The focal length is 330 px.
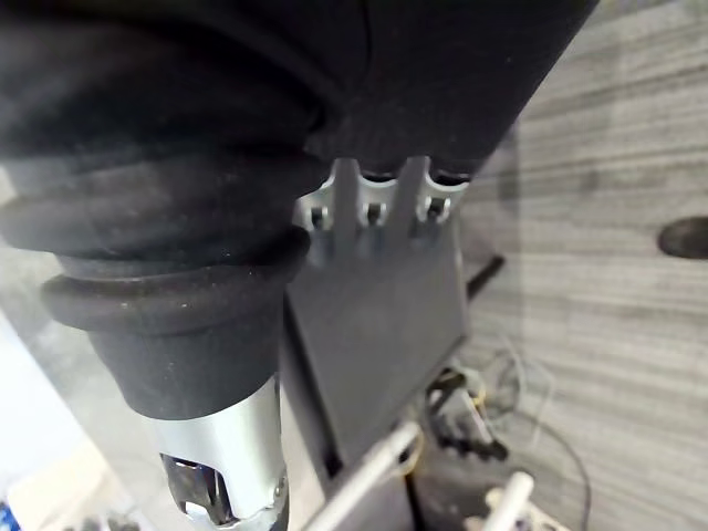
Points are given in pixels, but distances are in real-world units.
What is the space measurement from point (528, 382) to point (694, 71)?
0.666 metres

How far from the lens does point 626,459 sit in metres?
0.723

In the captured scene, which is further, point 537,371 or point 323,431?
point 537,371

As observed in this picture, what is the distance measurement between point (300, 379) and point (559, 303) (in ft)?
1.999

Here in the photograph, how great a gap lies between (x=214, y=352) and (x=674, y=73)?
0.662 m

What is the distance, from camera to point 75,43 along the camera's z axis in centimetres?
3.2

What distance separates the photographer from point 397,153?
81 mm

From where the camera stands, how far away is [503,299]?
2.507ft

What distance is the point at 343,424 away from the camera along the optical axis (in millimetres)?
366

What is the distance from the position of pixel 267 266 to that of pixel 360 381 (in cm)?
33.9

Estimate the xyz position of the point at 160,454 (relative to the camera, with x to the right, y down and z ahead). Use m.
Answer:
(-0.039, 0.038, 0.071)

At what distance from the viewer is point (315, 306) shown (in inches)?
12.48

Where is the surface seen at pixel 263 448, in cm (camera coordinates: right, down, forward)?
(-1.9, 4.1, 7.9)

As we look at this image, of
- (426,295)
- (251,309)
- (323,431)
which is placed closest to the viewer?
(251,309)

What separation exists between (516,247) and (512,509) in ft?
2.362

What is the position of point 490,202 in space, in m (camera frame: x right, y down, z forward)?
(0.304, -0.153, 0.687)

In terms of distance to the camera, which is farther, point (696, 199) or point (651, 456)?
point (651, 456)

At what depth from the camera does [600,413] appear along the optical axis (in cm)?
72.3

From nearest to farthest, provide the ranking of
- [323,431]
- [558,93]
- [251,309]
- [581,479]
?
[251,309] → [323,431] → [558,93] → [581,479]

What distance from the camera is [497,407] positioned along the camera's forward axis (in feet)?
3.025

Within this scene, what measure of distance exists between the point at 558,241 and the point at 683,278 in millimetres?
188

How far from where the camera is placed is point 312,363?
32.3 cm

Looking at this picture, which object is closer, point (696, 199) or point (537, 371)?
point (696, 199)
